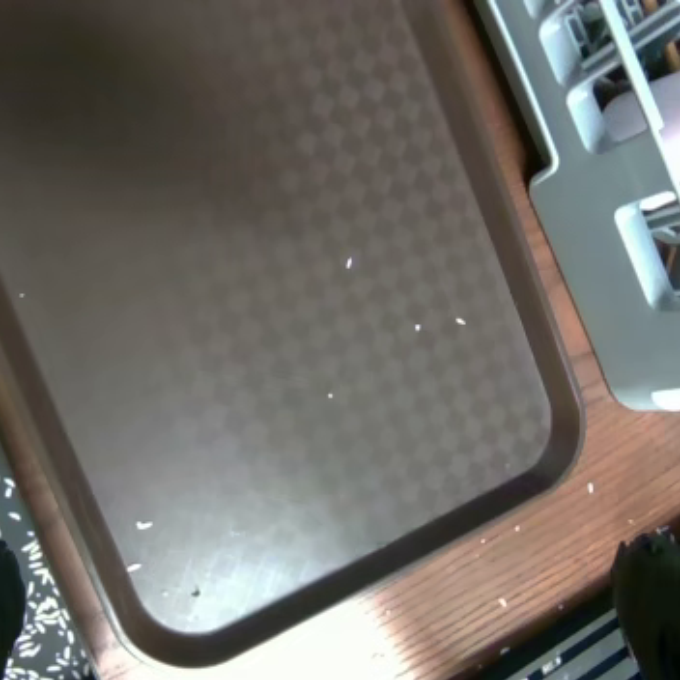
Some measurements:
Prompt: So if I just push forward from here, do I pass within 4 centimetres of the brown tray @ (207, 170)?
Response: No.

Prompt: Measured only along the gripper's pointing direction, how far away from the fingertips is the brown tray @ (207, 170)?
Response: Approx. 28.4 centimetres.

